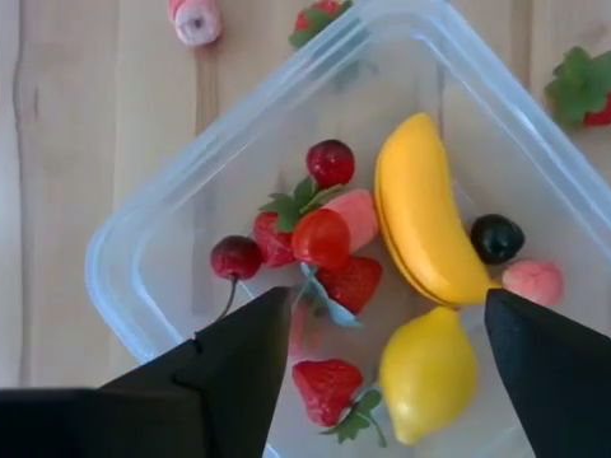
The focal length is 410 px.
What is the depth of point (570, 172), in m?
0.213
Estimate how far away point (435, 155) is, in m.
0.186
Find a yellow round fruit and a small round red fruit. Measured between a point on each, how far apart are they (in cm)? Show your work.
Yellow round fruit: at (428, 373), depth ≈ 17.4 cm
Small round red fruit: at (320, 238), depth ≈ 17.7 cm
Gap across the image ≈ 7.3 cm
Depth gap = 17.7 - 17.4 = 0.3 cm
Total distance = √(gap across the image² + depth gap²) = √(7.3² + 0.3²) = 7.3 cm
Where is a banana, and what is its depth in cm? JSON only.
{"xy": [419, 213], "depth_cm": 18.2}
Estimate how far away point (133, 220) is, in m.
0.226
